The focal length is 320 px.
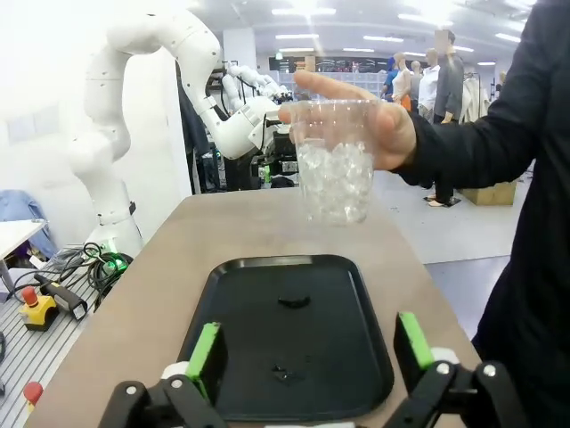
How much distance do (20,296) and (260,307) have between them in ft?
2.477

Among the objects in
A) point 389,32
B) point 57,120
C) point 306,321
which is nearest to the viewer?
point 306,321

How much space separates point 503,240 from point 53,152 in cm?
365.1

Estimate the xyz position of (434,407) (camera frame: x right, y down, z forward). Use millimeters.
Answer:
(43, 54, 75)

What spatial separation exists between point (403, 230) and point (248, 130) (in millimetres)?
2238

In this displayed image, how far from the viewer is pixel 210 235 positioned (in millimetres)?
727

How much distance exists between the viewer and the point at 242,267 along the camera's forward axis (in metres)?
0.591

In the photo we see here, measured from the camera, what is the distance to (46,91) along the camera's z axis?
61.41 inches

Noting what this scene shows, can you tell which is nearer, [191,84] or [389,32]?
[191,84]

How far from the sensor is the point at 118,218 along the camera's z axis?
795 millimetres

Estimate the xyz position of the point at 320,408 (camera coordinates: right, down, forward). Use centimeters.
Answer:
(3.9, 20.5, 31.1)

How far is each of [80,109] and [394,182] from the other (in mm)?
3478

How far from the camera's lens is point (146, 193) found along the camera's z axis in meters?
1.826

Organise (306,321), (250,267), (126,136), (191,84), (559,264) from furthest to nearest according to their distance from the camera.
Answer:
1. (126,136)
2. (191,84)
3. (250,267)
4. (306,321)
5. (559,264)

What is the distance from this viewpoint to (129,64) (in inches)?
58.95

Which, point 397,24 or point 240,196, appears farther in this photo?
point 397,24

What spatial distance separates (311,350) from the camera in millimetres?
394

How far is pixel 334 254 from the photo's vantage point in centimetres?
62.2

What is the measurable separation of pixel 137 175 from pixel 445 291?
207.8cm

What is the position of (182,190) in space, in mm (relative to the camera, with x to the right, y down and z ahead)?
(-634, -206, 1876)

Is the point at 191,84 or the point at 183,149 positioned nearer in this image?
the point at 191,84

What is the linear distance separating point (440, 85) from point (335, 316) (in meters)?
3.051

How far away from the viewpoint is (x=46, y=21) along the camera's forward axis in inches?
52.40
